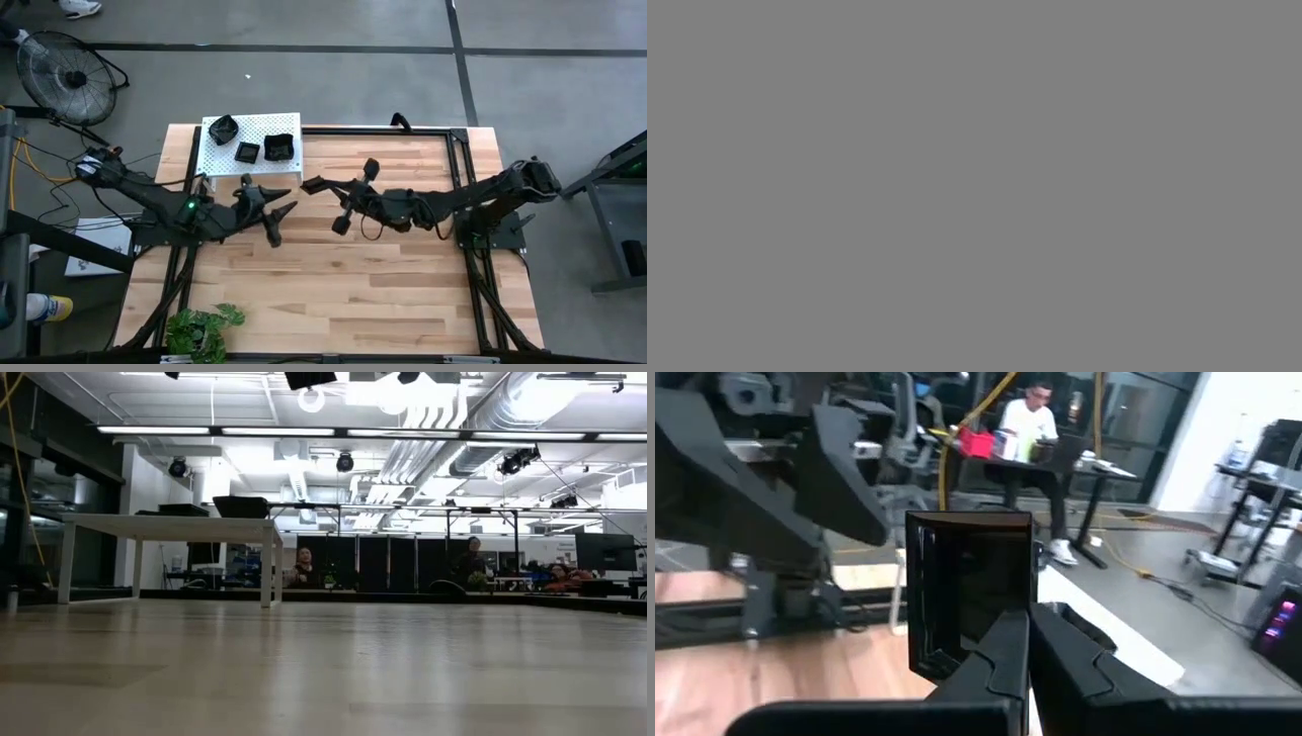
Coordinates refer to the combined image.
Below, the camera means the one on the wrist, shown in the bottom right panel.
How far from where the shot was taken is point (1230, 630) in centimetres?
258.5

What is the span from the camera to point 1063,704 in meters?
0.068

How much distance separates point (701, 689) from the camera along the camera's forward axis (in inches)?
17.05

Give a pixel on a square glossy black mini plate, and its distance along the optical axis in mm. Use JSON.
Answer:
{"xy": [966, 592], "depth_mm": 144}

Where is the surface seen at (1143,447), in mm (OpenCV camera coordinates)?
(2131, -1363, 4741)

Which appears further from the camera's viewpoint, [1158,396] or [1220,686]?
[1158,396]

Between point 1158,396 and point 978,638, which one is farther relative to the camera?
point 1158,396

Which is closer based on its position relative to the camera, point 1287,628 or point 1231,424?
point 1287,628

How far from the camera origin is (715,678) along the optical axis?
0.449m

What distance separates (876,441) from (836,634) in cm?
39.2

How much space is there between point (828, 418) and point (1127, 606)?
2715 millimetres

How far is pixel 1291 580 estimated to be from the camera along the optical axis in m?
2.358

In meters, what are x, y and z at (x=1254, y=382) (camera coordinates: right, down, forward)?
(3.242, -2.025, 4.233)

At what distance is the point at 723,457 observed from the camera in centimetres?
14.6

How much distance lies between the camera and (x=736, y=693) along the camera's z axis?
17.18 inches

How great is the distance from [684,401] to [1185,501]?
18.289 ft

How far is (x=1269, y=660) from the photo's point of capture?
7.620 feet
